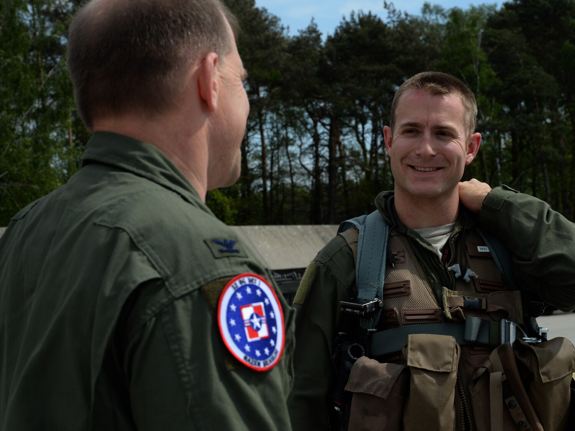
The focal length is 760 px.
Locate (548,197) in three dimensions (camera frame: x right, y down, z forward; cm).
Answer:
(1712, -117, 4930)

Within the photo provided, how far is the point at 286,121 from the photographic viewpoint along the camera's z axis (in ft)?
153

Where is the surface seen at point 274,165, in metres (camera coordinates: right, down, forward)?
(-0.87, -3.29, 49.50)

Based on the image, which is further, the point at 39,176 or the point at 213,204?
the point at 213,204

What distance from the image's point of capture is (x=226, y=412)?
3.76 ft

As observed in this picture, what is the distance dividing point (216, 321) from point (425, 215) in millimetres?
1895

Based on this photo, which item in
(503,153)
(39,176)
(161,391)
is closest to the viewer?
(161,391)

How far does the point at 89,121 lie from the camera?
1541 mm

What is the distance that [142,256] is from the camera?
48.0 inches

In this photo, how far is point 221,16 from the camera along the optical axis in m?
1.51

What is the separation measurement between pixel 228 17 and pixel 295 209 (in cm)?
4882

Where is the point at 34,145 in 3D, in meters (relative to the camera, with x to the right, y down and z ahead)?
(-9.88, -2.73, 29.88)

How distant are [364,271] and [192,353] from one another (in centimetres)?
168

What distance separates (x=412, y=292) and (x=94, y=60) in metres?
1.65

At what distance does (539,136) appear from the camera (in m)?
43.8

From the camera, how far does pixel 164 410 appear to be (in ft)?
3.77

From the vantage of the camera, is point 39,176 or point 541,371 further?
point 39,176

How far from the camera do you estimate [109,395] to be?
121 centimetres

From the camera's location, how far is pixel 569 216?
54.1m

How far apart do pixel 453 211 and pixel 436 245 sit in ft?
0.56

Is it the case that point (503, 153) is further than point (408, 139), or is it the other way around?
point (503, 153)

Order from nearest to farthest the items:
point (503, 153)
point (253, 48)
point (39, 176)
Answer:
point (39, 176) < point (253, 48) < point (503, 153)

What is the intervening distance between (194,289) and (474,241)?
1923mm
